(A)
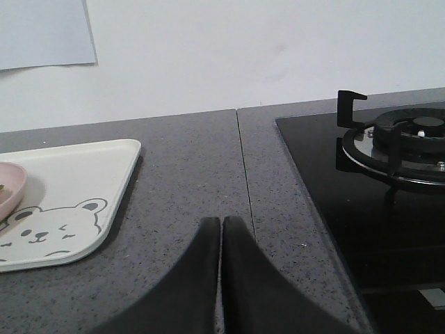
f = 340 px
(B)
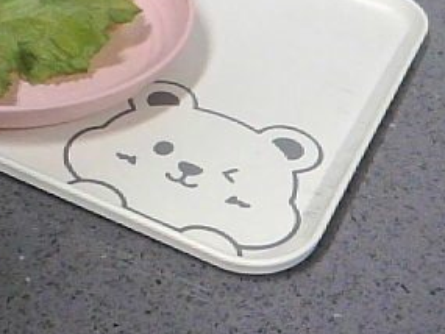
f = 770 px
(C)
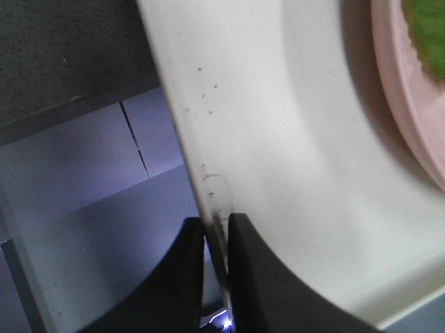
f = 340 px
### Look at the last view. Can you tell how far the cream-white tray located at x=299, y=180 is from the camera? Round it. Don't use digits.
fourteen centimetres

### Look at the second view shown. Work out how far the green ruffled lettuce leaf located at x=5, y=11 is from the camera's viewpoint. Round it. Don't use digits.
forty-one centimetres

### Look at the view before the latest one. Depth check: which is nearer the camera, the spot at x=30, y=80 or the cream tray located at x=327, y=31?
the spot at x=30, y=80

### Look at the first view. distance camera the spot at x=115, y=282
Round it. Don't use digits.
twenty-eight centimetres

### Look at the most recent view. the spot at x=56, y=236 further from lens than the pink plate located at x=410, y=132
yes

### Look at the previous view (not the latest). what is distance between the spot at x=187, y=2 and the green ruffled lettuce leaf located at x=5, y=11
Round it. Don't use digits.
ten centimetres

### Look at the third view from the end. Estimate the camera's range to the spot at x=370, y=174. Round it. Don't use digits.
thirty-nine centimetres

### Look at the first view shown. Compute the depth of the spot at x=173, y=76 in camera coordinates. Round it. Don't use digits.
sixty-six centimetres

